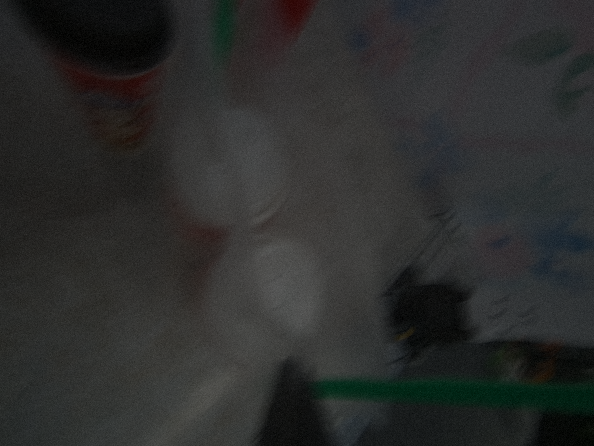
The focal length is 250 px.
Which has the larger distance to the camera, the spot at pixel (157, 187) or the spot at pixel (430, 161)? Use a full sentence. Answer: Between the spot at pixel (157, 187) and the spot at pixel (430, 161), the one lying at greater depth is the spot at pixel (430, 161).
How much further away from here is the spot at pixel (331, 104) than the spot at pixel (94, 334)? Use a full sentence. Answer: Subtracting the depth of the spot at pixel (94, 334) from that of the spot at pixel (331, 104) gives 236mm.
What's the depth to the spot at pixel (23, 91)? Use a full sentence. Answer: The distance between the lens and the spot at pixel (23, 91) is 268mm.
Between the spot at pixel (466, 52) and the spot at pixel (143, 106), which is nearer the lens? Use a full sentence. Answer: Out of the spot at pixel (143, 106) and the spot at pixel (466, 52), closest to the camera is the spot at pixel (143, 106).
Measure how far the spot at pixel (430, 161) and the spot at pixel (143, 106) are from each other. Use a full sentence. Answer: Measured point to point, the spot at pixel (430, 161) and the spot at pixel (143, 106) are 615mm apart.
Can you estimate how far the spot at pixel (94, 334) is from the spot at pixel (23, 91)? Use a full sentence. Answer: The spot at pixel (23, 91) and the spot at pixel (94, 334) sit about 254mm from each other.
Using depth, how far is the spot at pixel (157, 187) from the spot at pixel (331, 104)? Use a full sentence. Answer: A straight line from the spot at pixel (157, 187) to the spot at pixel (331, 104) would be 350mm long.
